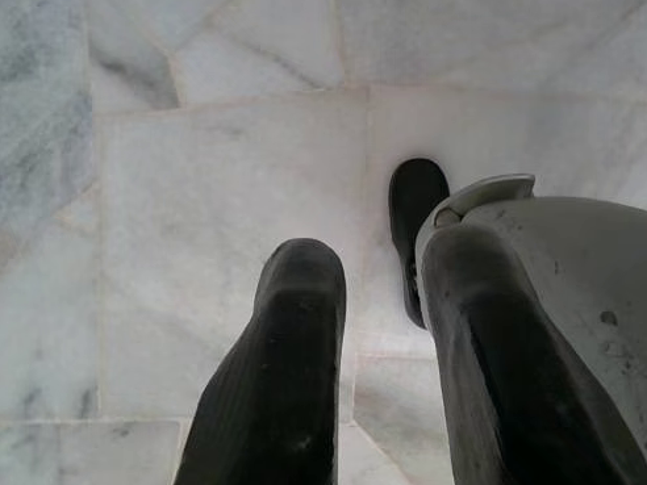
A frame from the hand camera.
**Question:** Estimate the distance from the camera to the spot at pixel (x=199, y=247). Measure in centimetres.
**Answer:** The picture puts the spot at pixel (x=199, y=247) at a depth of 65.7cm.

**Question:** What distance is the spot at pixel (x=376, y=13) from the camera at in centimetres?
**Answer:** The distance between the lens and the spot at pixel (x=376, y=13) is 59.5cm.

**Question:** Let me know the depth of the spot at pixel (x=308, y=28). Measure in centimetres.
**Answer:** The camera is separated from the spot at pixel (x=308, y=28) by 60.7cm.

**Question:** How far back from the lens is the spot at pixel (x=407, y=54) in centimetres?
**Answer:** Along the camera's viewing axis, the spot at pixel (x=407, y=54) is 59.8cm out.

